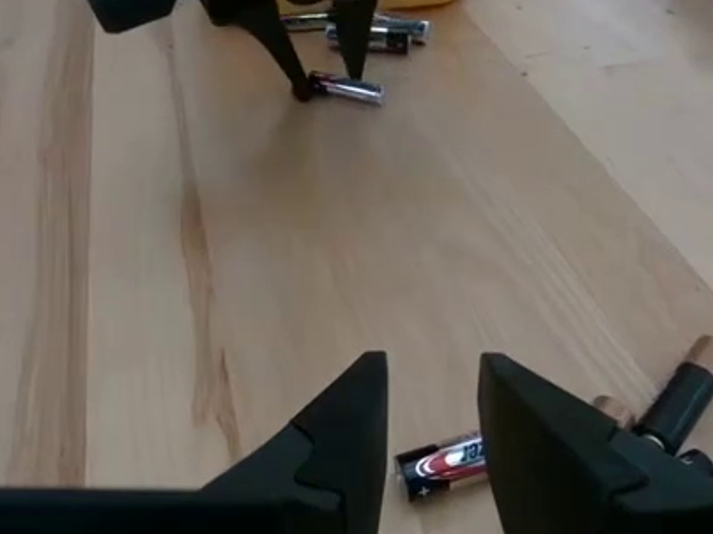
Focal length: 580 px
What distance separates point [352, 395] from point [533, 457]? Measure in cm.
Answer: 2.7 cm
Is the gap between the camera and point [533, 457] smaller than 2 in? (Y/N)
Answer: N
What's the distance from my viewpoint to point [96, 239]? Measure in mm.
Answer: 243 mm
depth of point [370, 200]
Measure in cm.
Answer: 25.5 cm
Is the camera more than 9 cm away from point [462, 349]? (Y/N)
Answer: Y
